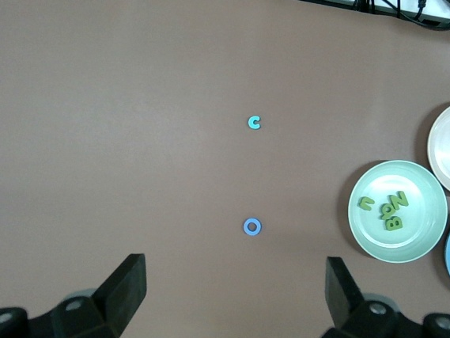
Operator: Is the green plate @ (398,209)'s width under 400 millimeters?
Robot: yes
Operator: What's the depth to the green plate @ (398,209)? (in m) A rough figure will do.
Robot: Maybe 0.60 meters.
